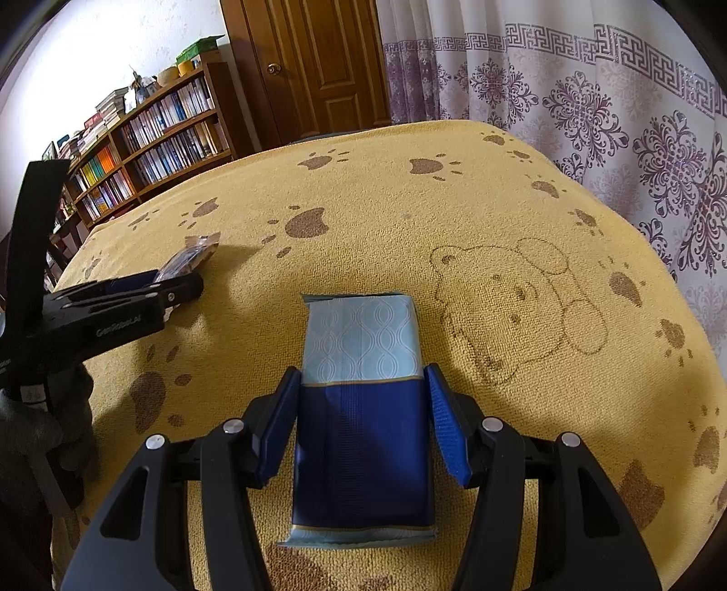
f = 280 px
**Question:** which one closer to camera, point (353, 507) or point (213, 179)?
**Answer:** point (353, 507)

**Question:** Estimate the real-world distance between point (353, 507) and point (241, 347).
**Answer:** approx 10.8 cm

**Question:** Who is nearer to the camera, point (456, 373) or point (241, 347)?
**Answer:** Point (456, 373), I think.

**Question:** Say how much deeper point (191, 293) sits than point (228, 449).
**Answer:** Estimated 10.8 cm.

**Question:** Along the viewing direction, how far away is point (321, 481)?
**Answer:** Roughly 8.4 cm.

